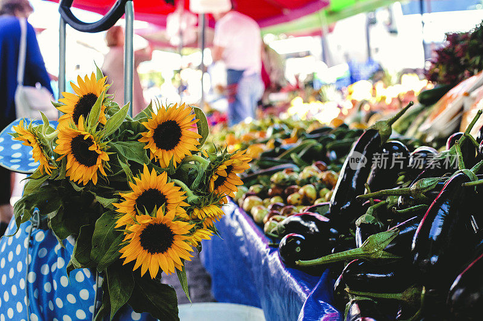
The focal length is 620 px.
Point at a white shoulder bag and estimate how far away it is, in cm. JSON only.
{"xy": [29, 93], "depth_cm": 407.6}
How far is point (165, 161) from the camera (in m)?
2.293
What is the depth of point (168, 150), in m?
2.294
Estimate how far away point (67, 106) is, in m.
2.293
